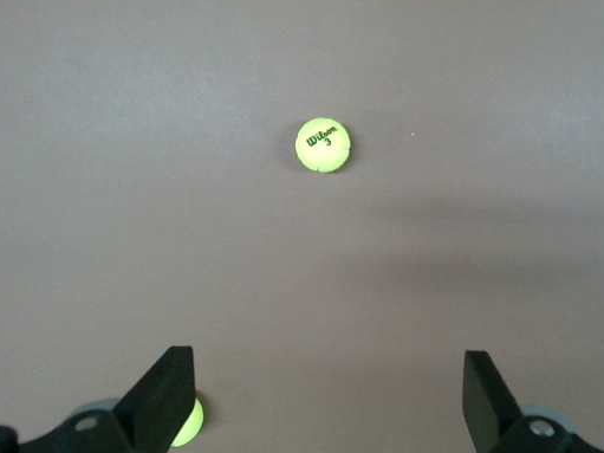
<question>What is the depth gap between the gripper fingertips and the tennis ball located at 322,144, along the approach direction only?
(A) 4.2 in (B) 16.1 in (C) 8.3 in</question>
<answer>B</answer>
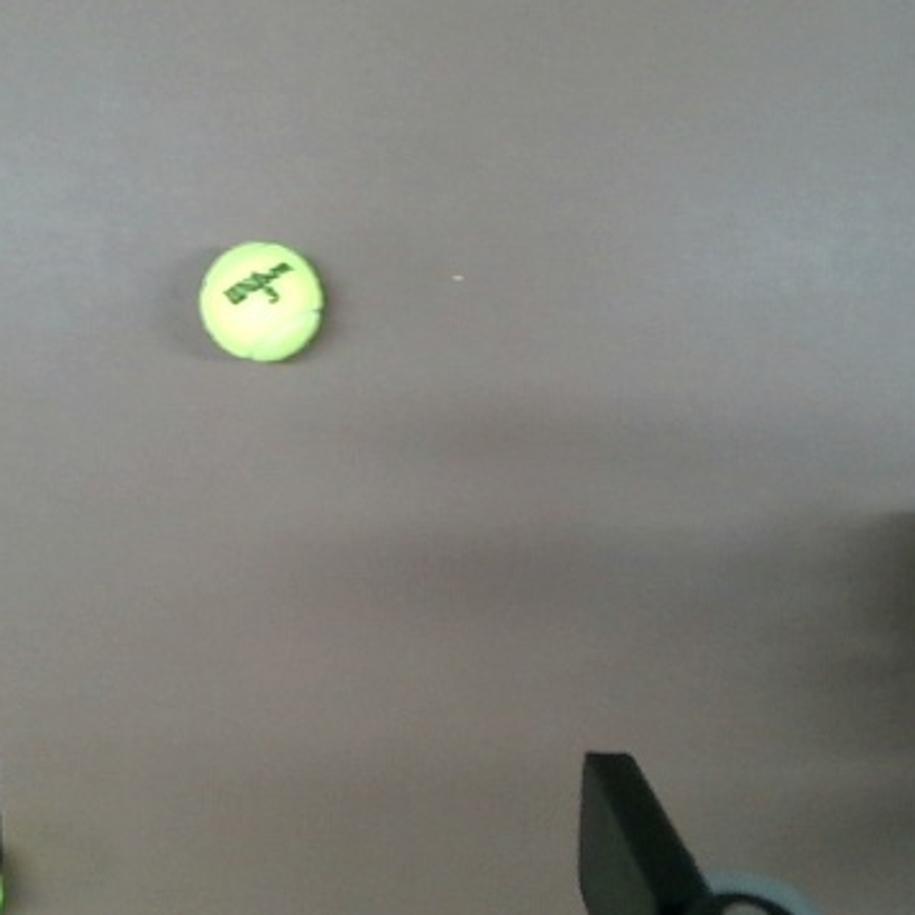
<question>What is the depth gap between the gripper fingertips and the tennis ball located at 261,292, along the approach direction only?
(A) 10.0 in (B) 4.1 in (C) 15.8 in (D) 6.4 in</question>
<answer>C</answer>
